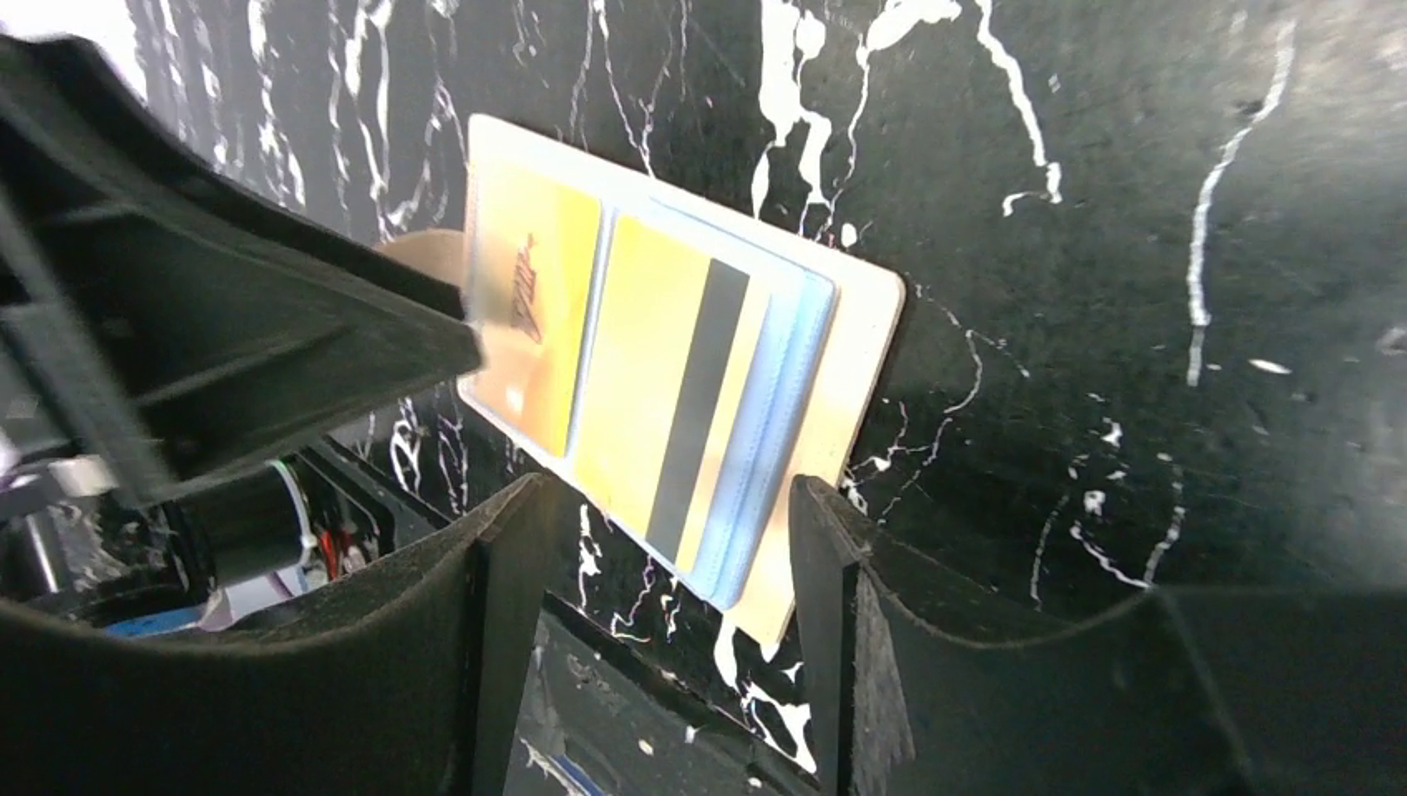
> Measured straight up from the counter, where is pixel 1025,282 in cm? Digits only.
0.0
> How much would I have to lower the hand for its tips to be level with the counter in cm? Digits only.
4.4
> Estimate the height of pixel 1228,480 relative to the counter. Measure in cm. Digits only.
0.0
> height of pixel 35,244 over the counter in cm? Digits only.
12.3
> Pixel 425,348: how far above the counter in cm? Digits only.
5.2
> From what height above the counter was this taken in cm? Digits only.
14.1
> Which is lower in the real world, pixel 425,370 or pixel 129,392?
pixel 425,370
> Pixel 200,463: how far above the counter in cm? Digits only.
10.3
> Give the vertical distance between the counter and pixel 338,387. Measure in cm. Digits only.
7.2
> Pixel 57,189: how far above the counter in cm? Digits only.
11.7
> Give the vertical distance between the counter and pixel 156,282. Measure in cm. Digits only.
10.5
